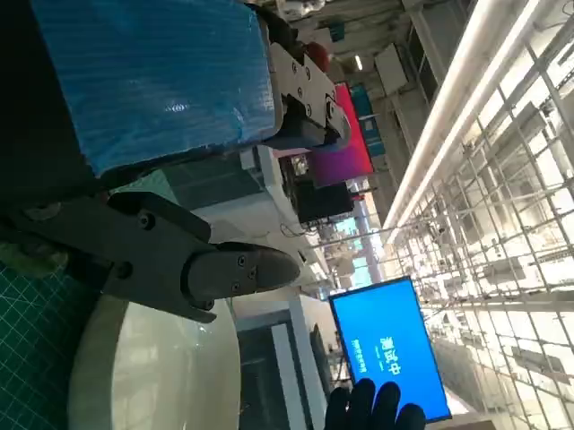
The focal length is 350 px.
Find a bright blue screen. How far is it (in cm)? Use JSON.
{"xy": [390, 346], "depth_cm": 142.6}
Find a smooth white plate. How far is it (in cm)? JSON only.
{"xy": [152, 375], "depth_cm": 34.9}
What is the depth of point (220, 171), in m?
2.058
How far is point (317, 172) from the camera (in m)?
2.233
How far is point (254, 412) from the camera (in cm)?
145.5
